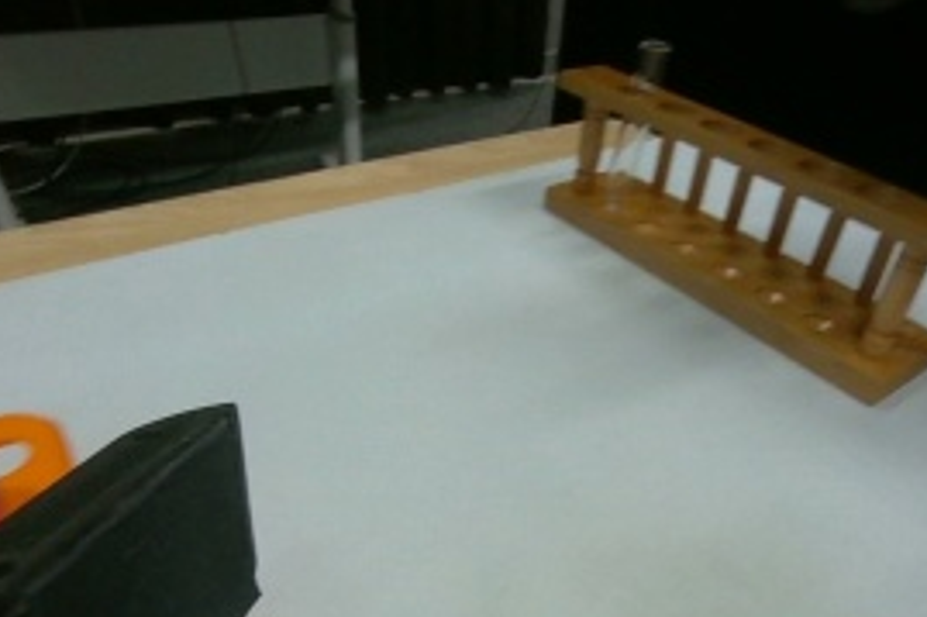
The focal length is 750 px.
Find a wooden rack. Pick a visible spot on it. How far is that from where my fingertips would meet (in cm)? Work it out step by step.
Where the fingertips would meet: at (610, 451), depth ~ 11.2 cm
Wooden rack: at (842, 329), depth ~ 37.7 cm
Ahead = object depth - fingertip depth = 37.7 - 11.2 = 26.5 cm
Right of the fingertips ~ 14.3 cm
Down from the fingertips ~ -4.6 cm
Total distance = sqrt(ahead**2 + right**2 + down**2) = sqrt(26.5**2 + 14.3**2 + (-4.6)**2) = 30.5 cm
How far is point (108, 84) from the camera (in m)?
1.49
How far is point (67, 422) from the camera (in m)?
0.29
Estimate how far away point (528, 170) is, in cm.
52.9
